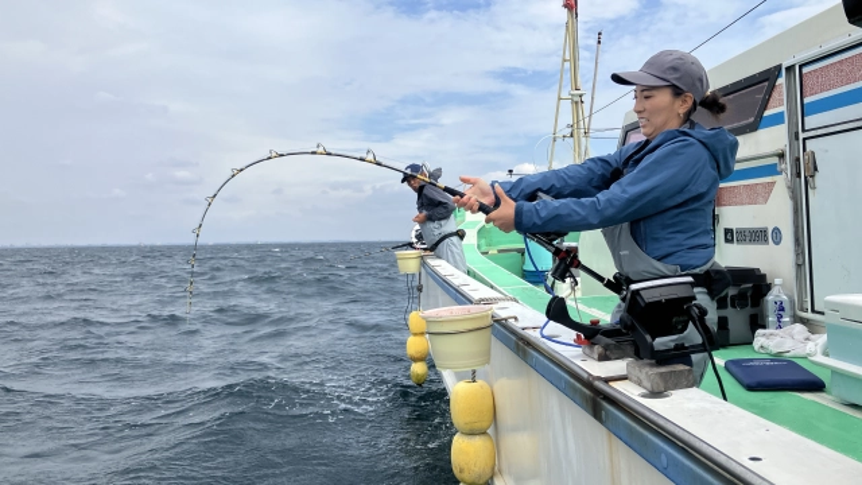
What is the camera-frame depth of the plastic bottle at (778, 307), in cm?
438.3
